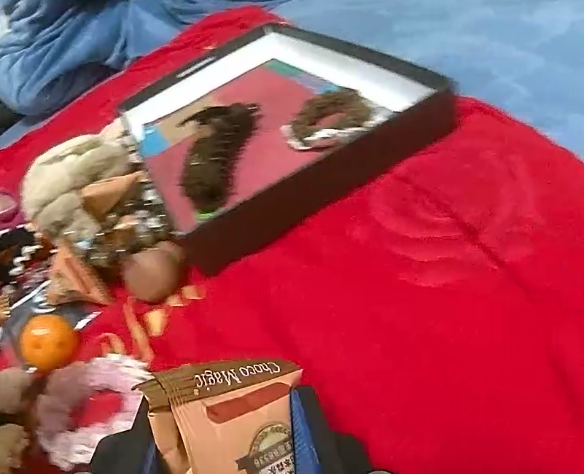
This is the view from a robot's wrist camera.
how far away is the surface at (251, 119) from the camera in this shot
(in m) 0.377 meters
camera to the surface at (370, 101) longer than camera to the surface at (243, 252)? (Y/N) Y
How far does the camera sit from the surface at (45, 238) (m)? 0.345 meters
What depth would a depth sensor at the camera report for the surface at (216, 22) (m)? 0.703 meters
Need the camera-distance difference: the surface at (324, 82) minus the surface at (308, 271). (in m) 0.156 meters
